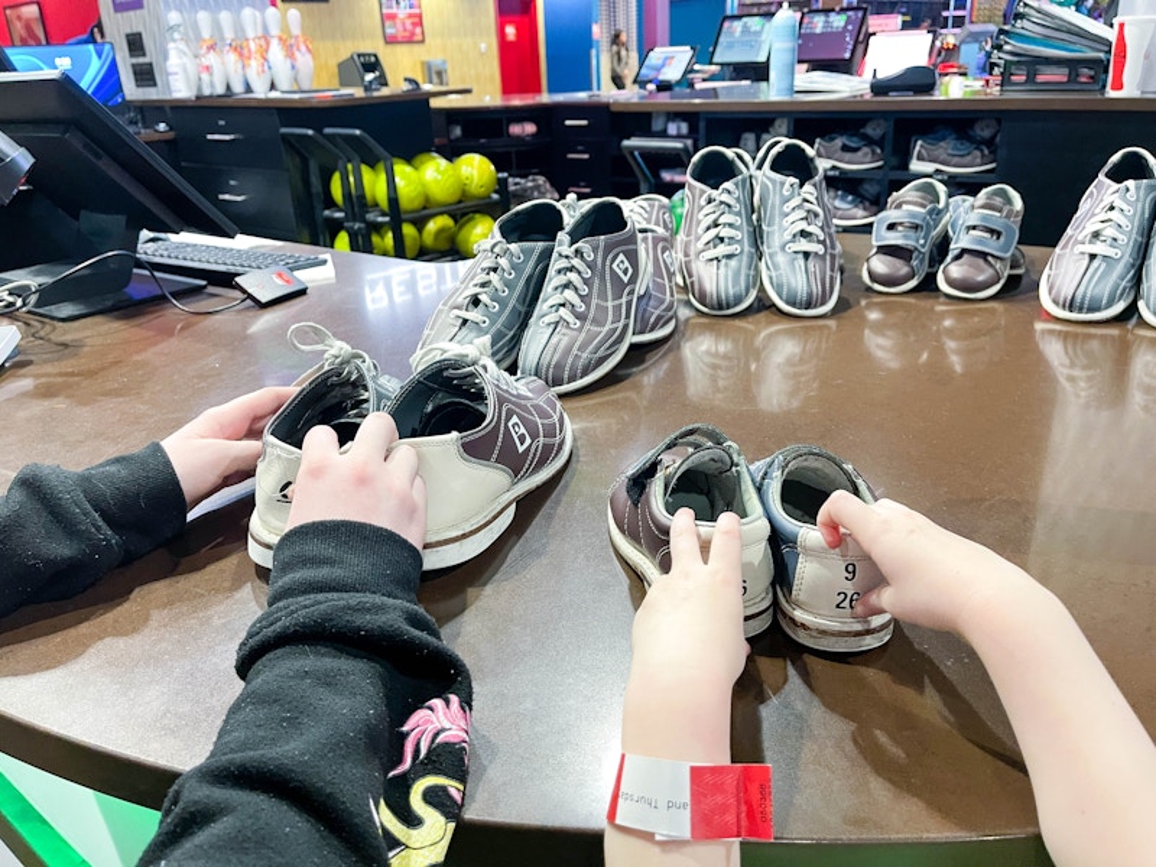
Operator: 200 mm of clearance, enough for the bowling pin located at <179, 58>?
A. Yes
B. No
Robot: A
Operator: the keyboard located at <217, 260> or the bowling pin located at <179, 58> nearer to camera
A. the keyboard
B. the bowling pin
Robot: A
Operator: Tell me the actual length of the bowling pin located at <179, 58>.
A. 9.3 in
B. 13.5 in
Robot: B
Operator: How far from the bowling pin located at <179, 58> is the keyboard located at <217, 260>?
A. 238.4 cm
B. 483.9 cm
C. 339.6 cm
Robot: A
